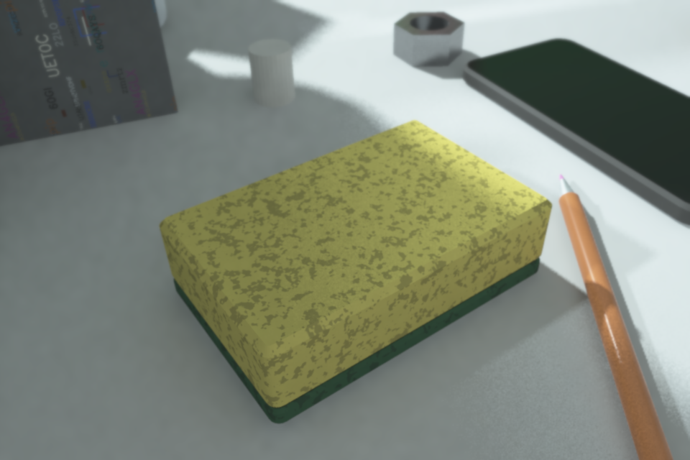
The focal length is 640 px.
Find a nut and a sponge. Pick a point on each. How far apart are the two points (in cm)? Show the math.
Nut: at (428, 42), depth ≈ 32.4 cm
Sponge: at (351, 260), depth ≈ 17.3 cm
Offset across the image ≈ 11.1 cm
Depth offset = 32.4 - 17.3 = 15.1 cm
Straight-line distance = sqrt(offset across the image^2 + depth offset^2) = sqrt(11.1^2 + 15.1^2) = 18.7 cm
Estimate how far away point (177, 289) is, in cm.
20.2
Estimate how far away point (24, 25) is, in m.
0.26
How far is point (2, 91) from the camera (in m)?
0.27
